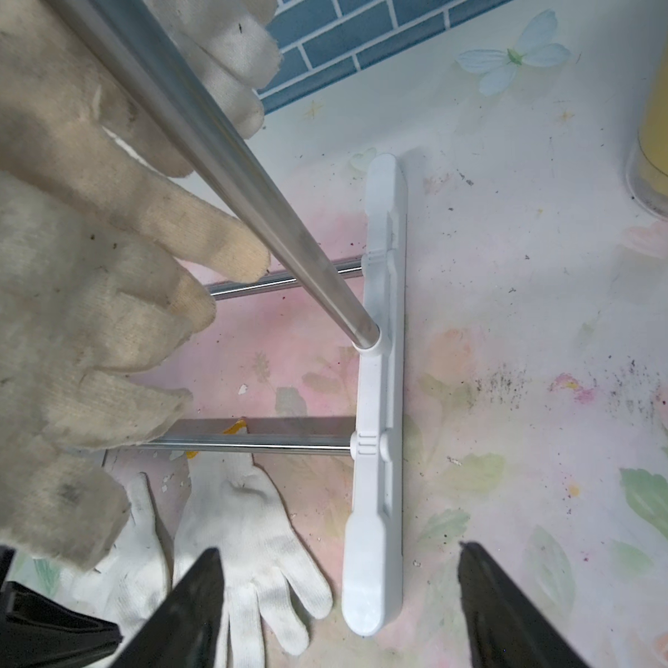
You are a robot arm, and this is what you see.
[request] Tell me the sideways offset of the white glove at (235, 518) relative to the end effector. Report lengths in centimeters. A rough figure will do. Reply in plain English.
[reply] 9 centimeters to the left, roughly.
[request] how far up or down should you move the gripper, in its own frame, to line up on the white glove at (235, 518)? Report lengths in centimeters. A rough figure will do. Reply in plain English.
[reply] It's 20 centimeters down in the gripper's frame.
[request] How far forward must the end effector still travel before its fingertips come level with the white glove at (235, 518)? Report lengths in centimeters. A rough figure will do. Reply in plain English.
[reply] 18 centimeters along the approach axis.
